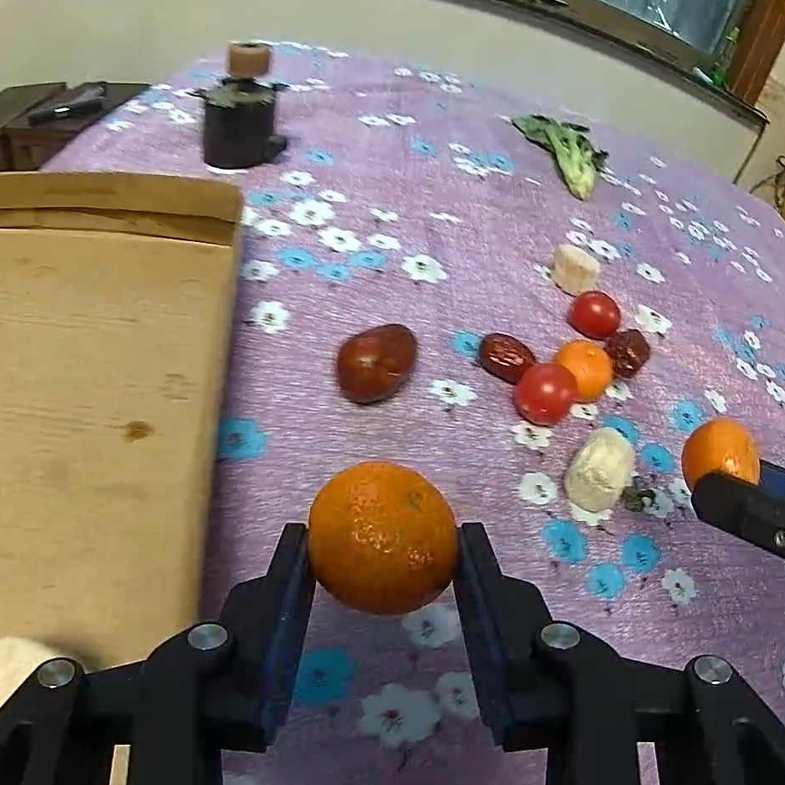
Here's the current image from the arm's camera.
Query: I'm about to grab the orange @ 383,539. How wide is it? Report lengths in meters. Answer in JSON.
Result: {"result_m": 0.033}
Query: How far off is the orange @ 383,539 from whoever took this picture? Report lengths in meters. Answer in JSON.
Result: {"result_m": 0.103}
